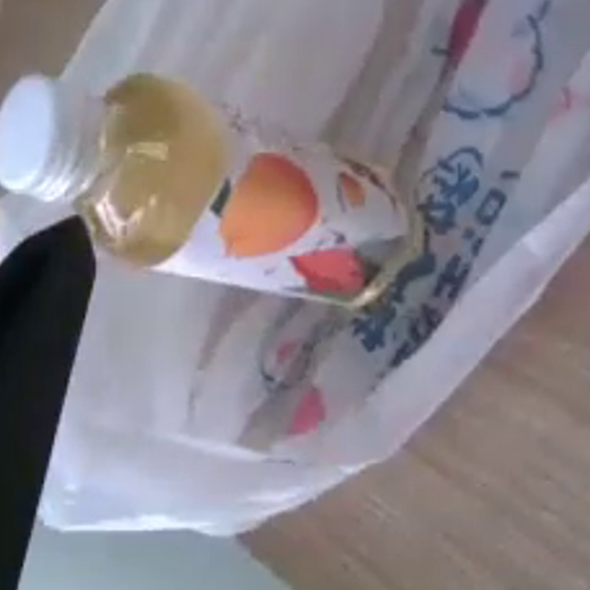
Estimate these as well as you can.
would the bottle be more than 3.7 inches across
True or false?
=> false
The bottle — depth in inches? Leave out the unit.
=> 11.6
